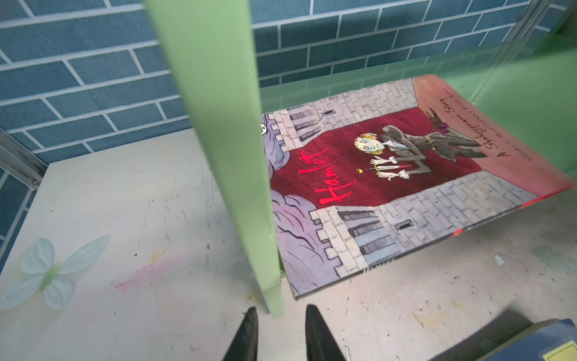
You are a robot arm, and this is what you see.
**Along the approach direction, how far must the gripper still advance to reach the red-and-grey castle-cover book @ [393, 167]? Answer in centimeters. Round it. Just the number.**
7

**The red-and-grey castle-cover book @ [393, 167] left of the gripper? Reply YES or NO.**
NO.

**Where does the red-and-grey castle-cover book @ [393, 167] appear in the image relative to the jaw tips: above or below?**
Above.

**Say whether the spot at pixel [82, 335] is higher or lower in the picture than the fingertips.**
Lower.

